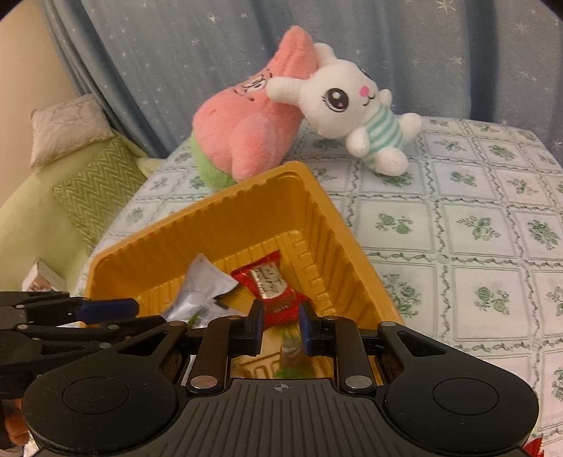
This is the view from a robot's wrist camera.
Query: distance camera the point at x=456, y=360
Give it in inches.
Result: about 2.3 in
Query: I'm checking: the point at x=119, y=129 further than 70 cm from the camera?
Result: yep
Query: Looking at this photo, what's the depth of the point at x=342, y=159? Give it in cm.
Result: about 35.9 cm
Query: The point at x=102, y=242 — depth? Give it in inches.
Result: about 15.3 in
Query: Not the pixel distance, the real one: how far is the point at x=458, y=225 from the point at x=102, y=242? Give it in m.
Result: about 0.527 m
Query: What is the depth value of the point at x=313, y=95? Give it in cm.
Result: about 25.7 cm
